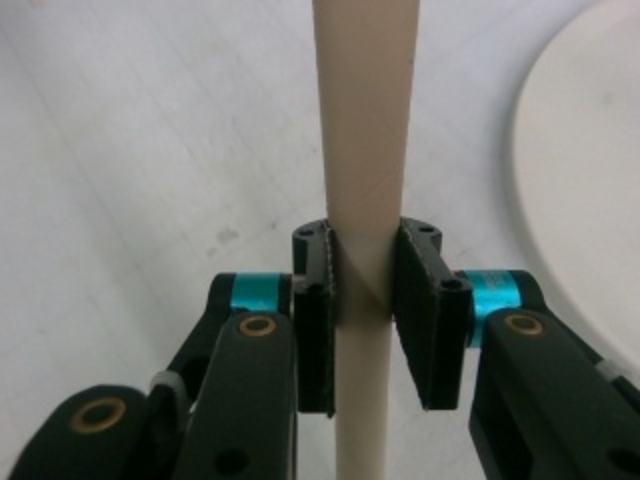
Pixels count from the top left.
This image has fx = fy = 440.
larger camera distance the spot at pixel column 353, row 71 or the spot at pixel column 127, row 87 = The spot at pixel column 127, row 87
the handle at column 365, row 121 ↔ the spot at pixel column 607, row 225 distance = 142mm
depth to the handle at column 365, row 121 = 73mm
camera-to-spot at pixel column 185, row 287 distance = 181mm
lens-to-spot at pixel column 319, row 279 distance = 79mm
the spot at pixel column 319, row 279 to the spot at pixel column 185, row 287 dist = 117mm
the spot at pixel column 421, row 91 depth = 202mm
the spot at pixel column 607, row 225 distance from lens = 169mm
